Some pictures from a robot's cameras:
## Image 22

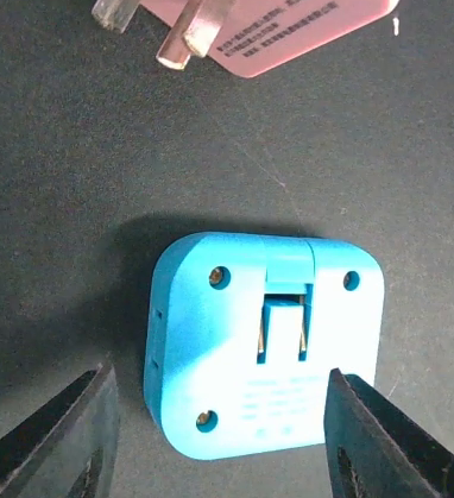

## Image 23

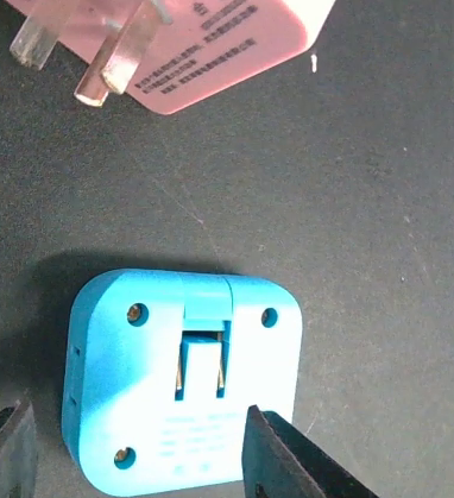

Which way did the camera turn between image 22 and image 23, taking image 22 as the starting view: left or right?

right

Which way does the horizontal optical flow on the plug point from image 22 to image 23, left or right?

left

